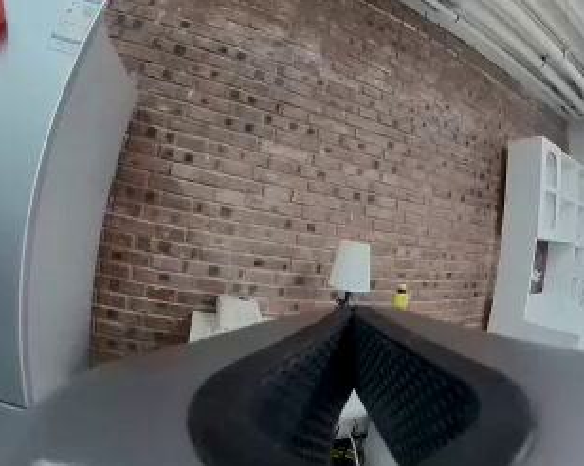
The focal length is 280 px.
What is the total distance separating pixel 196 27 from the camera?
3.370 ft

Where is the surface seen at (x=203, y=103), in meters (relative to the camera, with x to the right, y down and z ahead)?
(-0.372, -0.505, 1.086)

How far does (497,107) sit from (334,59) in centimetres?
144.4

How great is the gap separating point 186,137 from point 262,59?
473 mm

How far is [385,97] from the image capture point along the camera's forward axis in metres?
1.34

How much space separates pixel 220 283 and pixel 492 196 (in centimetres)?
181.0

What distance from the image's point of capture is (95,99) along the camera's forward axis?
62.9 cm

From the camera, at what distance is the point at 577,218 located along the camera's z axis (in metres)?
1.72

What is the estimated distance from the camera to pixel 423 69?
1.41 m

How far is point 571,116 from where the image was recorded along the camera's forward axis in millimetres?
2106

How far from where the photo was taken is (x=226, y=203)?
45.92 inches

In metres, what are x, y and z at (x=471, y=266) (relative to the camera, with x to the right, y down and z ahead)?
(1.154, 0.261, 1.667)

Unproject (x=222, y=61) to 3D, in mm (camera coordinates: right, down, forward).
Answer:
(-320, -701, 1083)

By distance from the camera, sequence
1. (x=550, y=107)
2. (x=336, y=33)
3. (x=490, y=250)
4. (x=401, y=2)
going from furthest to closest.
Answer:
1. (x=550, y=107)
2. (x=490, y=250)
3. (x=401, y=2)
4. (x=336, y=33)

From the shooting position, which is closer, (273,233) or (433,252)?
(273,233)

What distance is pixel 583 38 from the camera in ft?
4.45

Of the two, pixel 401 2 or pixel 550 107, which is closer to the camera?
pixel 401 2

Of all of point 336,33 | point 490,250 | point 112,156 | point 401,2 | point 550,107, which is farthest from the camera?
point 550,107

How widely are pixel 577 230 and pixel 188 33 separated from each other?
10.370ft

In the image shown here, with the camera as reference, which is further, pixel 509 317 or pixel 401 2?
pixel 509 317

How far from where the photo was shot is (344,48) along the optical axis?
4.062ft

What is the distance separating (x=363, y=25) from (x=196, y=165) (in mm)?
1138

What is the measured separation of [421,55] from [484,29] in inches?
24.44
